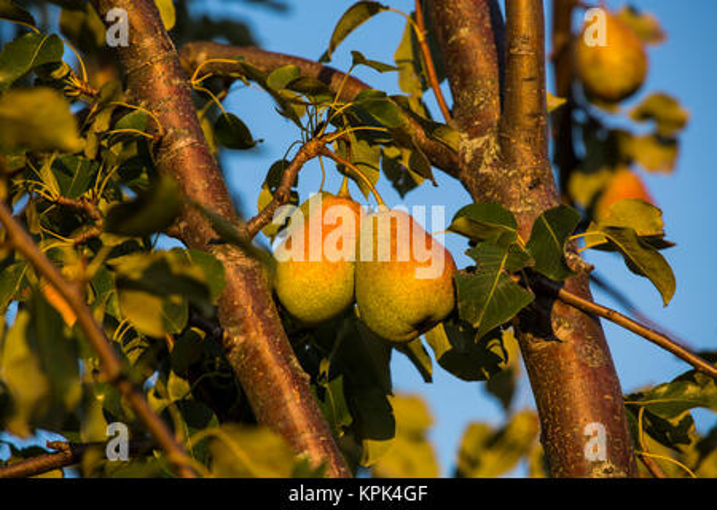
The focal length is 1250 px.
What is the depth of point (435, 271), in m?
0.703
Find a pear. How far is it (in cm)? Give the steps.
Location: (402, 276)
Opposite edges: (387, 209), (413, 338)
Size in pixels = √((413 - 387)² + (338 - 209)²) = 132 px
Actual size ≈ 7.5 cm
Distance from the camera = focal length · actual size / size in pixels = 1250 · 7.5 / 132 = 71.0 cm
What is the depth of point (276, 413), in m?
0.648
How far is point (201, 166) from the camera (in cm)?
72.5
